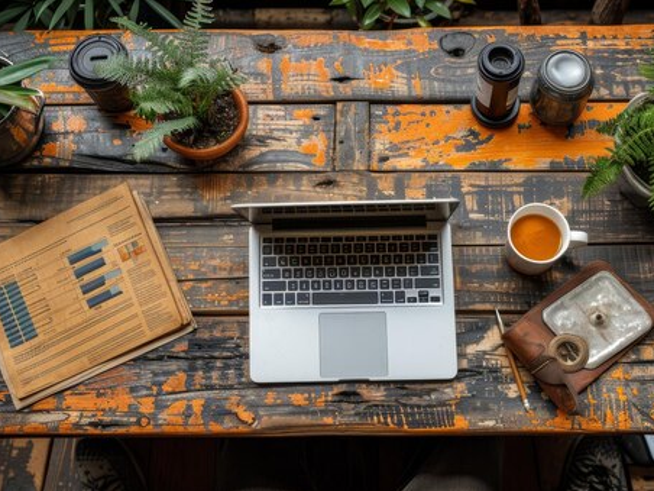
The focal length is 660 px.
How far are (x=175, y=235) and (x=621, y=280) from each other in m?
0.93

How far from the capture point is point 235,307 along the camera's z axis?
4.45 feet

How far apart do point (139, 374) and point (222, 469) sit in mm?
399

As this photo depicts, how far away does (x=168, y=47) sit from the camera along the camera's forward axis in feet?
4.12

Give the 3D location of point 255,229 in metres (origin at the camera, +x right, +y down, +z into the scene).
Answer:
(-0.15, -0.03, 1.37)

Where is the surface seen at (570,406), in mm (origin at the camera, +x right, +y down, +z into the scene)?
(461, 304, 1228)

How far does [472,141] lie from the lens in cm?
142

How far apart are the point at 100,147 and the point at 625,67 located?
1.18 m

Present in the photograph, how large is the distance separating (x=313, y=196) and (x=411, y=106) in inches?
11.9

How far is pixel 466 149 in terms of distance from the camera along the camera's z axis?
141cm

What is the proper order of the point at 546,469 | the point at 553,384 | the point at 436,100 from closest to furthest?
the point at 553,384 < the point at 436,100 < the point at 546,469

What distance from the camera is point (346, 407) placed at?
1.28 m

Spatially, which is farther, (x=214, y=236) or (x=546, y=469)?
(x=546, y=469)

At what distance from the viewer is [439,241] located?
4.36ft

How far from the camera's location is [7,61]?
54.8 inches

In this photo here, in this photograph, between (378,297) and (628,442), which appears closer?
(378,297)

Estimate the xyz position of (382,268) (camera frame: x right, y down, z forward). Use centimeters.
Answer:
(11, 5, 134)

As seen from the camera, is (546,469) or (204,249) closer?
(204,249)

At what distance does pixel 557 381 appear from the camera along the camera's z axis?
3.98ft

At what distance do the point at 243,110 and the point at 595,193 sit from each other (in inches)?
29.0

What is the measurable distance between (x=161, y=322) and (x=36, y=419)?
0.99 ft

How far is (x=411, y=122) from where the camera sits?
1.44 meters

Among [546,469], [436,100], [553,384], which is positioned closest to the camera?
[553,384]
